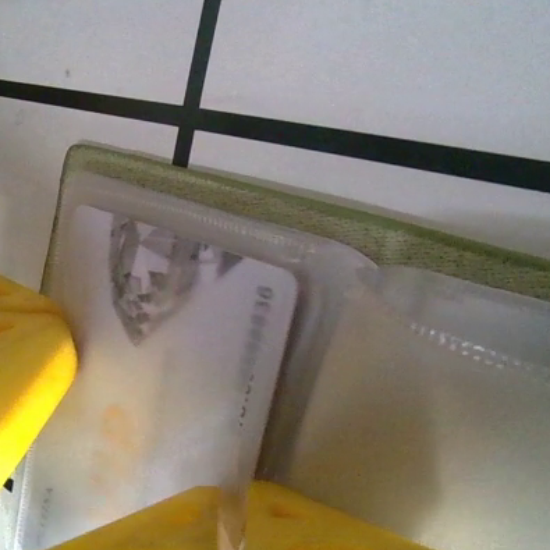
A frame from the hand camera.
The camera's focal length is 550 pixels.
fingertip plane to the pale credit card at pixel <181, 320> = 20 millimeters
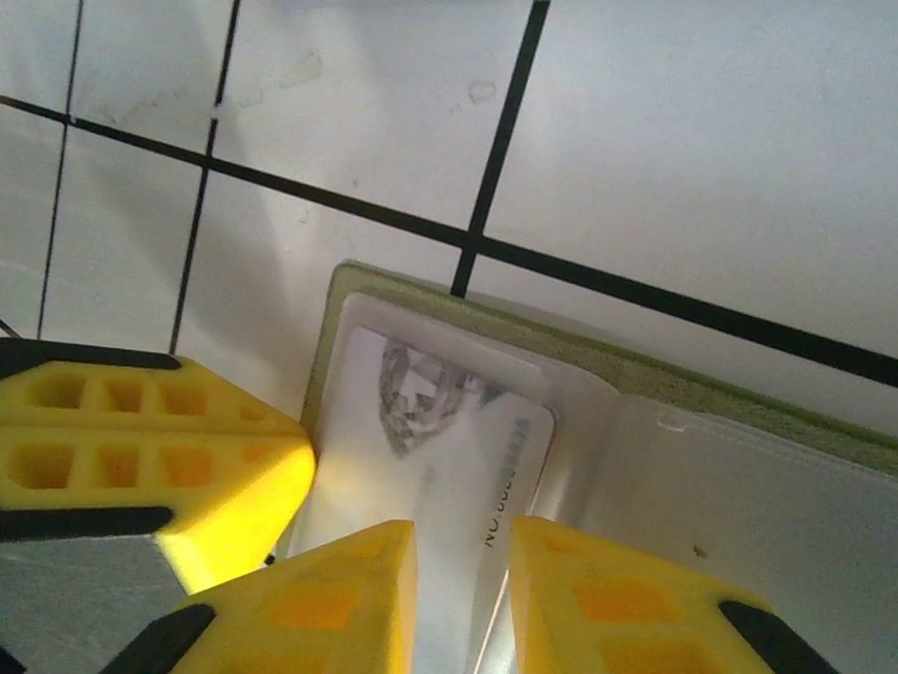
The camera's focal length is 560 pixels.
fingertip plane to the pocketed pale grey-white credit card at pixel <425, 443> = 25 millimeters
